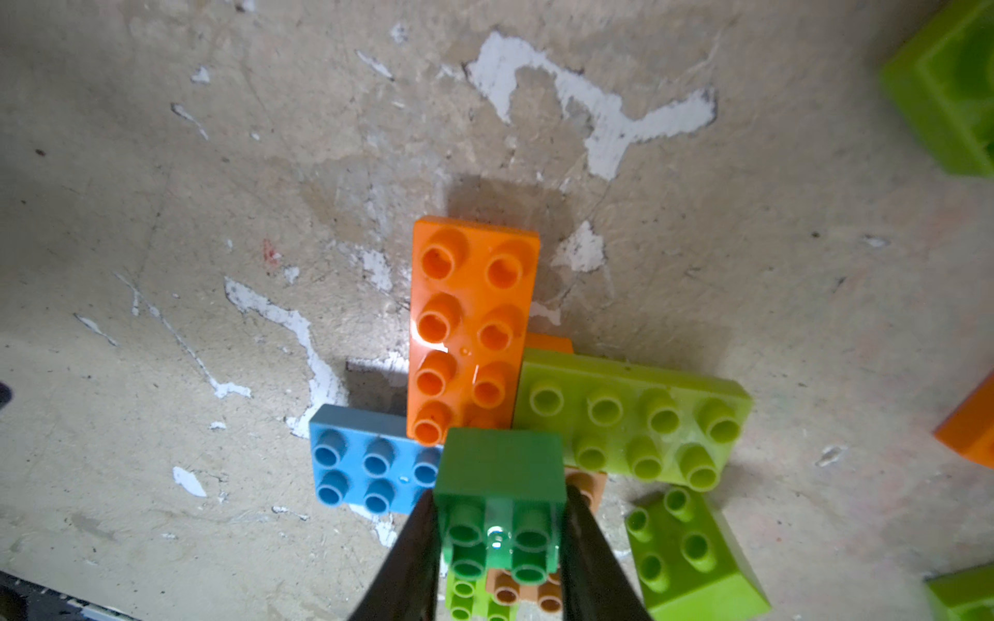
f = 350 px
am i left of the lime green brick seen at <647, 423>
Answer in JSON.
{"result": true}
pointing at the orange brick seen at <474, 262>: required horizontal and vertical move
Report lengths in centimetres. Answer in JSON. Positive means right and up.
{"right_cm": -0.6, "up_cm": 5.9}
How far off are the gripper fingertips from the blue brick seen at <374, 469>, in centimetres? Answer in JSON.
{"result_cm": 4.3}
End effector frame, image vertical: up or down toward the lime green brick seen at <647, 423>? Answer in JSON.
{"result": "up"}
